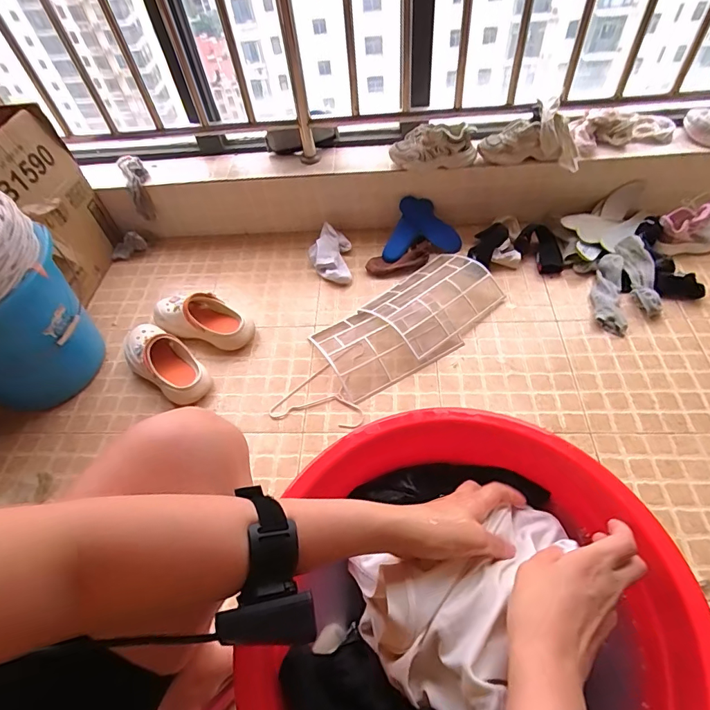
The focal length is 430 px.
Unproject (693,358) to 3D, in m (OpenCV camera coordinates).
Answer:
(0.766, 0.007, 0.983)

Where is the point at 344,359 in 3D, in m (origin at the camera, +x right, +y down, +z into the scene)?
(-0.026, 0.011, 1.067)

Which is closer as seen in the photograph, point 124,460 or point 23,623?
point 23,623

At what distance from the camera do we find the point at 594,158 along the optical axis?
3.702 feet

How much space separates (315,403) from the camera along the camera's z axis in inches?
39.69

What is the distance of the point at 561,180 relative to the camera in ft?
3.861

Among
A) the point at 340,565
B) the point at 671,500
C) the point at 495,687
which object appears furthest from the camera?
the point at 671,500

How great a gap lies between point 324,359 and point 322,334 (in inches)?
2.55

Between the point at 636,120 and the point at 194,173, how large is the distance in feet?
3.971

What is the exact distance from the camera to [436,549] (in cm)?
37.0

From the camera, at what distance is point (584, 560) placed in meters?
0.338

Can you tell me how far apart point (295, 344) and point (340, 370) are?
0.149 meters

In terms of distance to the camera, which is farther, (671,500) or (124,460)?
(671,500)

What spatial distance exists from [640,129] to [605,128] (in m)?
0.094

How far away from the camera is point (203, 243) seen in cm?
134.7

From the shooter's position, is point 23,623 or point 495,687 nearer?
point 23,623

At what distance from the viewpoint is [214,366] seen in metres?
1.089

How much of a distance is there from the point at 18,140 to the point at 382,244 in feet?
2.980

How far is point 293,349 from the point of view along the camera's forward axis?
1117 millimetres

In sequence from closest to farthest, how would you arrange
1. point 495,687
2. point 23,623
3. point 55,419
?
point 23,623, point 495,687, point 55,419

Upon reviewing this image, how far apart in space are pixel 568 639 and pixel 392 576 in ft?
0.466

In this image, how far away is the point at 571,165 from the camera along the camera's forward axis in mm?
1126

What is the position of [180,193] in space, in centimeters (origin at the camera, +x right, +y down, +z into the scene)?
(-50.3, -46.5, 124.9)
